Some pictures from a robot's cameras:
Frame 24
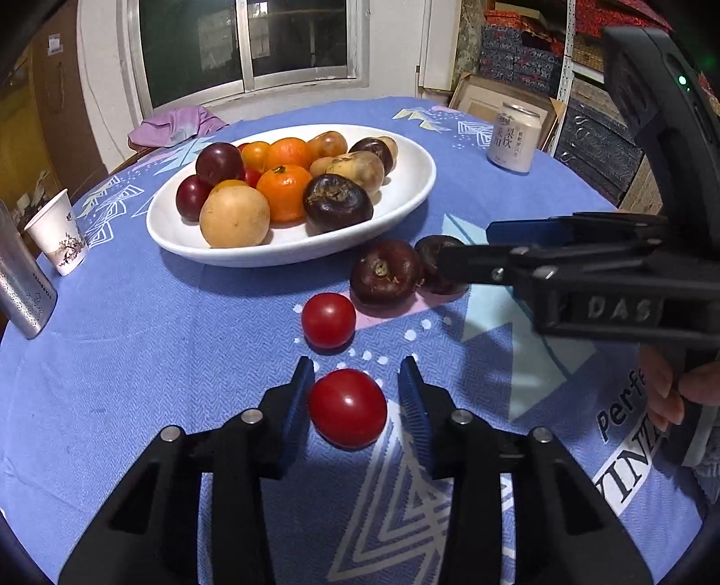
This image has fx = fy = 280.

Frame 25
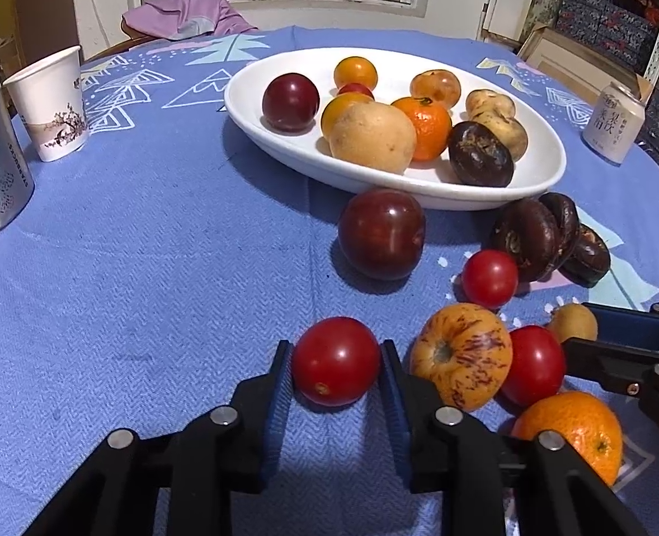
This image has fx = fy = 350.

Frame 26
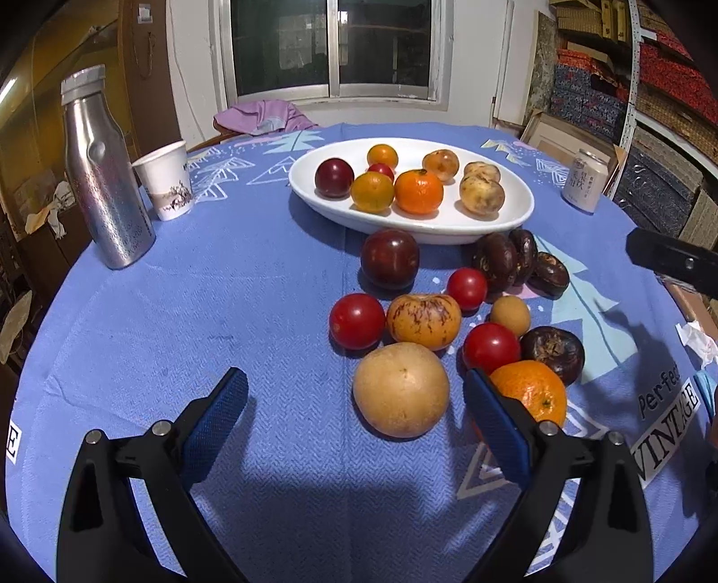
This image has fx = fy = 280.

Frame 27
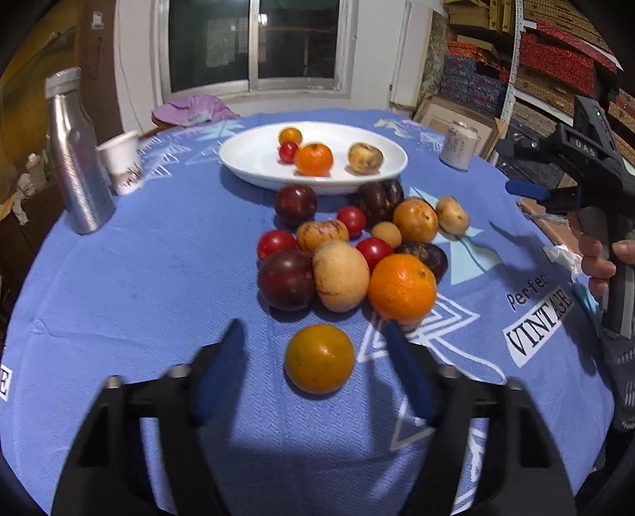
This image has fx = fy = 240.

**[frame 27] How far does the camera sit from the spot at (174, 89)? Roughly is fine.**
40 inches

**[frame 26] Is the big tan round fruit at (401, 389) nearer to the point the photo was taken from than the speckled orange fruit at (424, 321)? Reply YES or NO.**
YES

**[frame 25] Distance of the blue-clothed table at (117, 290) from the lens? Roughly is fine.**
6 inches

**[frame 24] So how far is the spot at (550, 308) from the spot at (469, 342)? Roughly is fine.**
3 inches

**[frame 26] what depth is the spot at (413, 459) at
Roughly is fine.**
4 inches

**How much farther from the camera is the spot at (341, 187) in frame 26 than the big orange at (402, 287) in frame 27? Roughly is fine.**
4 inches

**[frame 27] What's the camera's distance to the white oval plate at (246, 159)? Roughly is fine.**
12 inches

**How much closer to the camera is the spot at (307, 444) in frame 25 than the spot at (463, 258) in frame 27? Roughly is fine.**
4 inches

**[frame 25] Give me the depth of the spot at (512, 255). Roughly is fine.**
6 inches

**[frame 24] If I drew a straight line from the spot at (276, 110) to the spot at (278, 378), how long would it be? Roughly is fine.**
53 inches

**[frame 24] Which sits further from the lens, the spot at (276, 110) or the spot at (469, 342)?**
the spot at (276, 110)

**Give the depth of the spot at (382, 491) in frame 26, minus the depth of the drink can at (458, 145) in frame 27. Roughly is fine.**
-10 inches

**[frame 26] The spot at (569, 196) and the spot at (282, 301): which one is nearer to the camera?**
the spot at (282, 301)

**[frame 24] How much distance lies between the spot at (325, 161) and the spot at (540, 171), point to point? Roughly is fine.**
13 inches

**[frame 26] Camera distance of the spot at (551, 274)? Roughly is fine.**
7 inches

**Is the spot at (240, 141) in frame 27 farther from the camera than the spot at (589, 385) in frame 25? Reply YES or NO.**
YES

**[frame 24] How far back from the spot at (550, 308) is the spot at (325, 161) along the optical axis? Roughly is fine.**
6 inches

